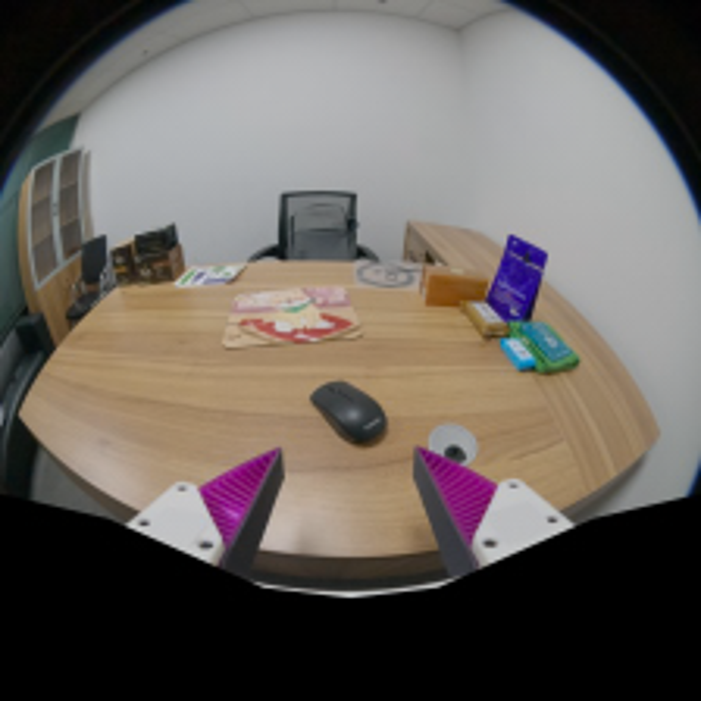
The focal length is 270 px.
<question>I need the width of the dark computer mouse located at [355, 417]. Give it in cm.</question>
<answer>About 5.4 cm</answer>
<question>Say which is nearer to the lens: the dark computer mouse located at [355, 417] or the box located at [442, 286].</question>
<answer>The dark computer mouse</answer>
